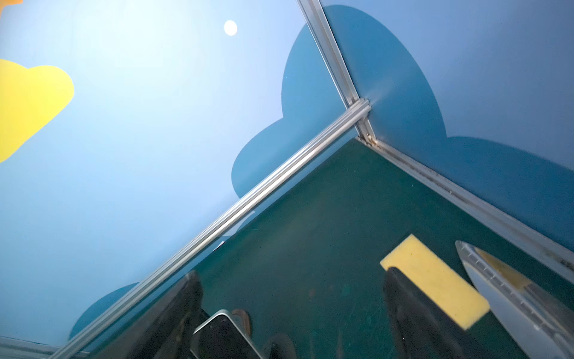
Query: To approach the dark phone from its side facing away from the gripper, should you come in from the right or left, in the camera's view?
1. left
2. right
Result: 1. left
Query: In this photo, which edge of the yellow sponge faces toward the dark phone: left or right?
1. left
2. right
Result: 1. left
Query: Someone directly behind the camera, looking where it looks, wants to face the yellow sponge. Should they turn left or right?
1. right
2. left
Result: 1. right
